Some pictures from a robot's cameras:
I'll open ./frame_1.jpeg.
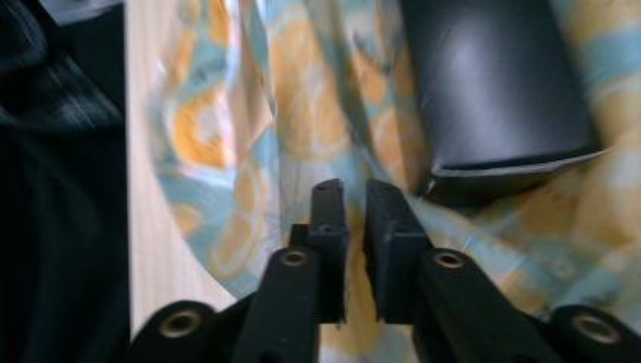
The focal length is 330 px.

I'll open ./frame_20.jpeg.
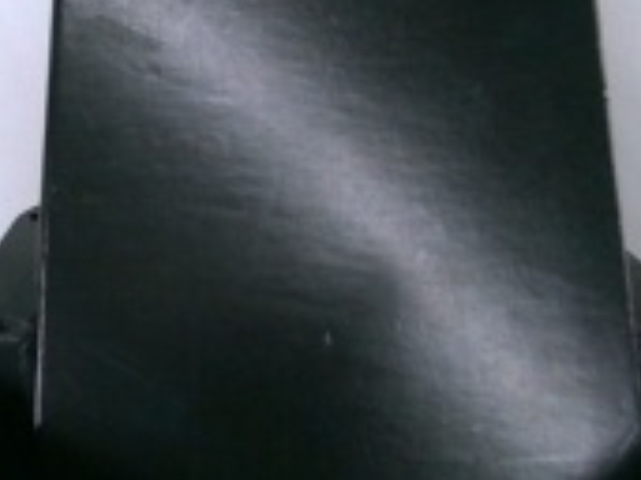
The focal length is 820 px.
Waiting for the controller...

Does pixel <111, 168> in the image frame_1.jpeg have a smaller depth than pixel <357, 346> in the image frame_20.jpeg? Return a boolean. false
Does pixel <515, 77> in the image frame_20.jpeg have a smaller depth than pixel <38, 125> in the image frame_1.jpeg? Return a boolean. true
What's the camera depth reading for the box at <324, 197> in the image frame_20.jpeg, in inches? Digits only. 2.8
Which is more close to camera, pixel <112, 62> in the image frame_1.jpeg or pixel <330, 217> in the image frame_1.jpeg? pixel <330, 217> in the image frame_1.jpeg
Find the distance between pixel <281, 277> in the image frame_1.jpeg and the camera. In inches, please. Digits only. 2.5
